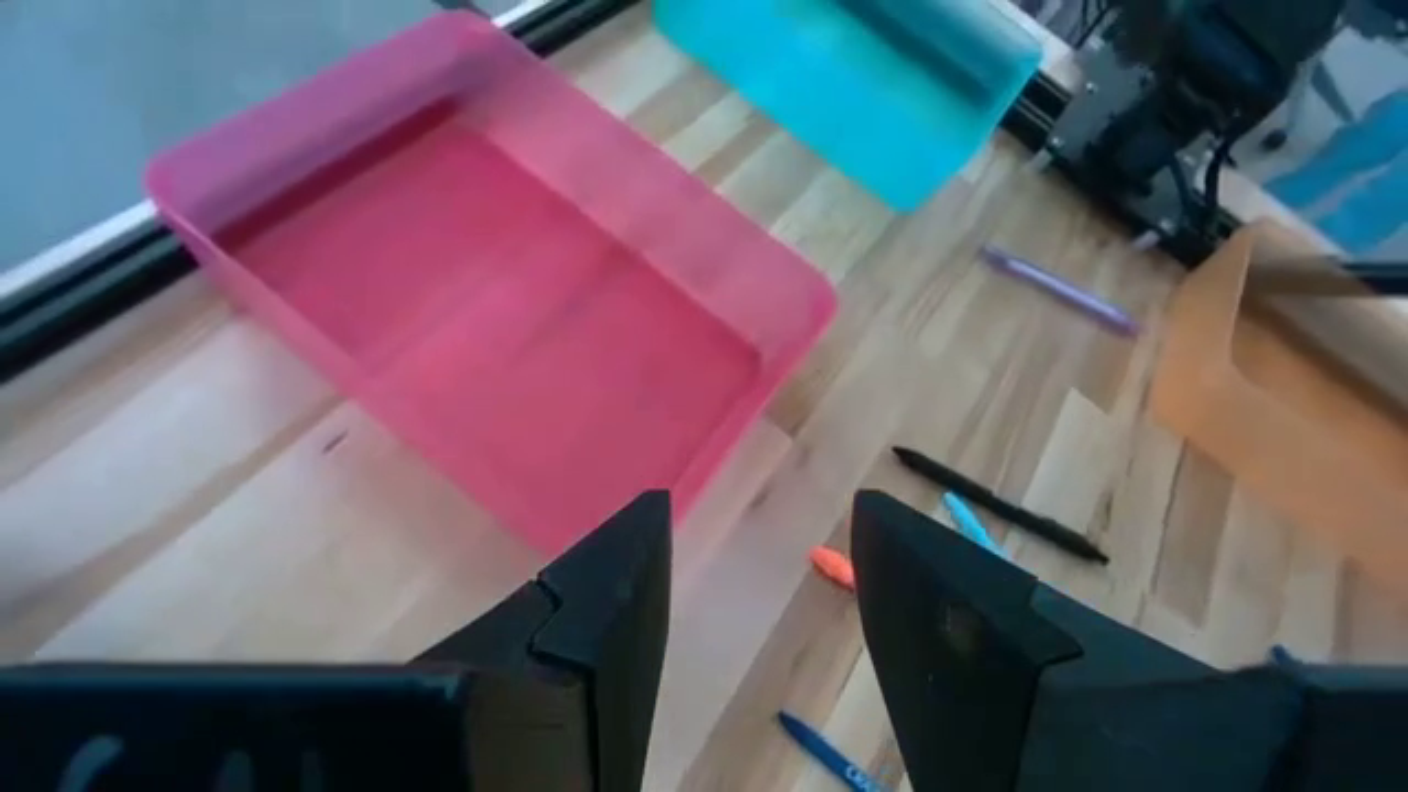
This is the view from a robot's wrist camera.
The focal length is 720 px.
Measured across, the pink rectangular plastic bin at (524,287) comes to 26.7 cm.
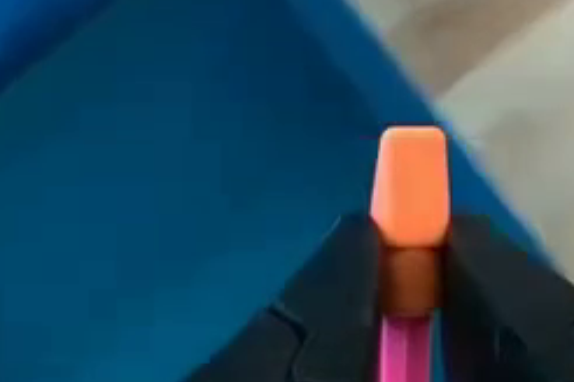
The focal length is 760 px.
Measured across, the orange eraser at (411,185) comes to 1.0 cm.
